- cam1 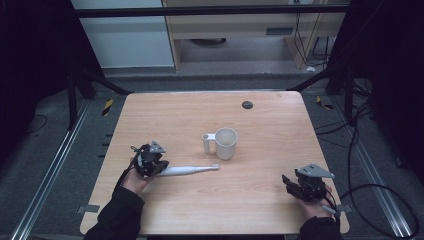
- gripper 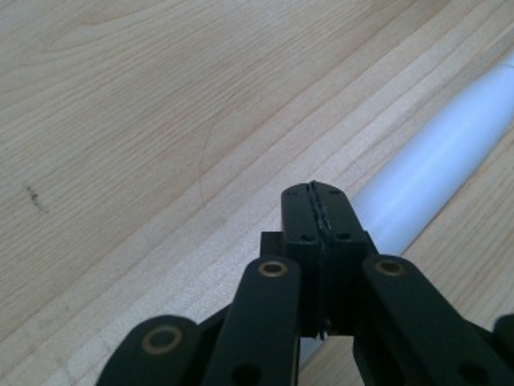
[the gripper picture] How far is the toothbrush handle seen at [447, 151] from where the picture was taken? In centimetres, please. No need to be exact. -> 13 centimeters
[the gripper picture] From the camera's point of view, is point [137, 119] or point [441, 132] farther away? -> point [137, 119]
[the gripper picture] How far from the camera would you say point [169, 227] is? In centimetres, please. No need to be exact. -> 14 centimeters
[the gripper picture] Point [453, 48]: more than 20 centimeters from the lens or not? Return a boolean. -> false
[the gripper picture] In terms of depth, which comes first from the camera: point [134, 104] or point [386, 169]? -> point [386, 169]
